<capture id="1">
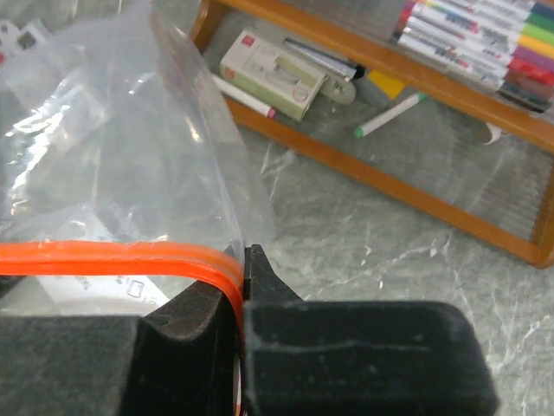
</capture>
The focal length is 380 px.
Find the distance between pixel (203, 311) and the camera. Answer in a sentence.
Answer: From the look of it, pixel (203, 311) is 81 mm from the camera.
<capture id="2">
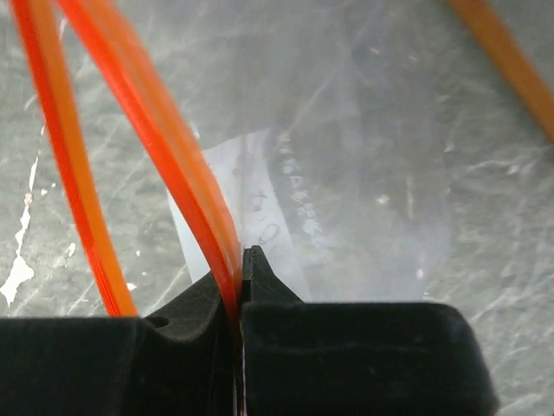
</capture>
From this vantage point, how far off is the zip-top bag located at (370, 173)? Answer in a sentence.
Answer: From the viewpoint of this photo, the zip-top bag located at (370, 173) is 330 mm away.
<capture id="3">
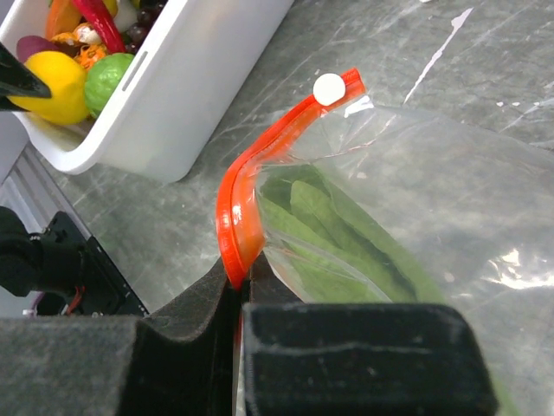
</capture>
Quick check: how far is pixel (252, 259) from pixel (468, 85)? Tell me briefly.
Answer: Straight-line distance, pixel (252, 259) to pixel (468, 85): 299 mm.
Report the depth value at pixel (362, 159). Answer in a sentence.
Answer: The estimated depth of pixel (362, 159) from the camera is 350 mm.
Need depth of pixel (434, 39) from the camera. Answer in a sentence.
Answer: The camera sees pixel (434, 39) at a depth of 348 mm.
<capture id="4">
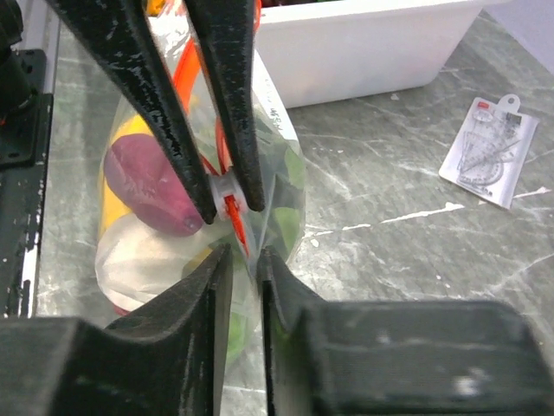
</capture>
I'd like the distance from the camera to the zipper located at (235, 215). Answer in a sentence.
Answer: Measured from the camera, the zipper located at (235, 215) is 117 mm away.
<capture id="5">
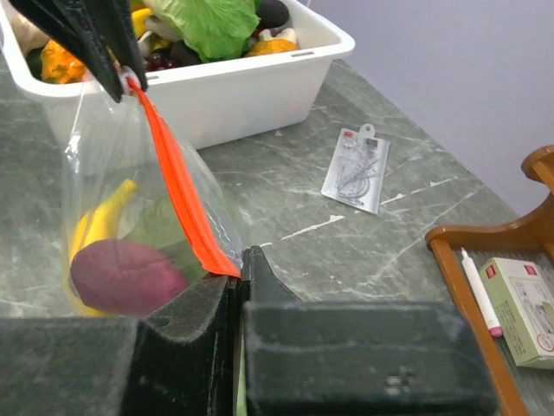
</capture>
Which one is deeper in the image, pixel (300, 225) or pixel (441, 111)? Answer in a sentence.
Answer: Of pixel (441, 111) and pixel (300, 225), the more distant from the viewpoint is pixel (441, 111).
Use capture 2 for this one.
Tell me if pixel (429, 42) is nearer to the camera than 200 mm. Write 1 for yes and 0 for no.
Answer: 0
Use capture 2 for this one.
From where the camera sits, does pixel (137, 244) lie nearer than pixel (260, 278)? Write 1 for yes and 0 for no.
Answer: 0
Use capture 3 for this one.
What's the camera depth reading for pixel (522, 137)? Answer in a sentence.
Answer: The range from the camera to pixel (522, 137) is 295 mm.
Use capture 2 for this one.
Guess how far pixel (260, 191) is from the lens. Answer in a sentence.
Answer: Relative to the camera, pixel (260, 191) sits at a depth of 308 mm.
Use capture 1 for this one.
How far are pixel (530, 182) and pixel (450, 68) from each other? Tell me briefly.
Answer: Straight-line distance, pixel (530, 182) to pixel (450, 68): 251 mm.
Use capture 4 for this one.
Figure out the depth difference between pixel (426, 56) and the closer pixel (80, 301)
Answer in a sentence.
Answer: The extra depth of pixel (426, 56) over pixel (80, 301) is 145 mm.
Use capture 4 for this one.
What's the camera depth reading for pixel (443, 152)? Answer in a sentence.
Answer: The depth at pixel (443, 152) is 461 mm.
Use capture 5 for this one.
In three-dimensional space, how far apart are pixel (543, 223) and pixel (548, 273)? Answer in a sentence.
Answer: The actual distance between pixel (543, 223) and pixel (548, 273) is close to 65 mm.
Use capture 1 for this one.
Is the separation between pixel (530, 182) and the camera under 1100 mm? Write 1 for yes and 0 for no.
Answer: 1
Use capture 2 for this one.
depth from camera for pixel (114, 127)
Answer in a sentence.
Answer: Pixel (114, 127) appears at a camera distance of 267 mm.
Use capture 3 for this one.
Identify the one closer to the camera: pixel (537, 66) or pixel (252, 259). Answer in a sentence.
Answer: Of pixel (537, 66) and pixel (252, 259), the one in front from the camera's view is pixel (252, 259).
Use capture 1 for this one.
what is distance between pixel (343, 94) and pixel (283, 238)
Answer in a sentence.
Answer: The estimated distance from pixel (283, 238) to pixel (343, 94) is 186 mm.
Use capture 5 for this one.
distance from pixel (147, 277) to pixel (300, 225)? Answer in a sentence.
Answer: The Euclidean distance from pixel (147, 277) to pixel (300, 225) measures 287 mm.
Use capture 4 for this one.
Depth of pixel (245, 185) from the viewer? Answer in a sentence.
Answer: Pixel (245, 185) lies at roughly 111 mm from the camera.
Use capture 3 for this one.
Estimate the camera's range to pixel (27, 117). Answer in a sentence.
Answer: In camera coordinates, pixel (27, 117) has a depth of 368 mm.
